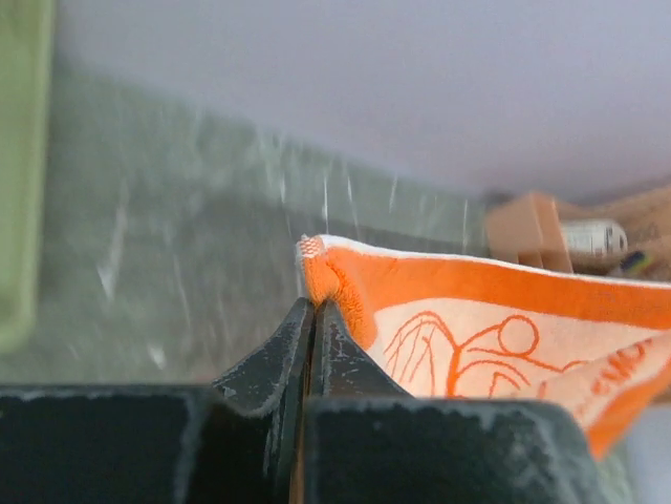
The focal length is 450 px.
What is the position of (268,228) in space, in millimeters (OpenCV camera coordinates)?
(-72, -25, 488)

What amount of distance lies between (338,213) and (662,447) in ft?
2.32

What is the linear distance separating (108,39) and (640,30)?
514 mm

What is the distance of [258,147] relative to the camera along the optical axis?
1.693 ft

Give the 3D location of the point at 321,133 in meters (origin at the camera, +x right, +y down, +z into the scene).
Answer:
(-0.018, -0.146, 0.560)

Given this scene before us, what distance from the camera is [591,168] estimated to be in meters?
0.68

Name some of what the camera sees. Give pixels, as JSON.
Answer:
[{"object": "towel", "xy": [523, 315]}]

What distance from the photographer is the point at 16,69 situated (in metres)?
0.38

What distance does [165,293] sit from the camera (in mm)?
401

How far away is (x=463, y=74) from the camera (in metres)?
0.49

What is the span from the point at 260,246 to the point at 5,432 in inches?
17.58

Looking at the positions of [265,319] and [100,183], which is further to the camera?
[265,319]

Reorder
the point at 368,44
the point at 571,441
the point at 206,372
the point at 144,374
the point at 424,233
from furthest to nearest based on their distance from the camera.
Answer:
1. the point at 424,233
2. the point at 368,44
3. the point at 206,372
4. the point at 144,374
5. the point at 571,441

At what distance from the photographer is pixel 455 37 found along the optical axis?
44.1cm

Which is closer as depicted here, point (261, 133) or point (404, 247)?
point (261, 133)

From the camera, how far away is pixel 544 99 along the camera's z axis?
0.53m

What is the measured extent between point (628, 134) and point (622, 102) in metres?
0.08

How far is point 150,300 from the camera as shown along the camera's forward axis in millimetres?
392
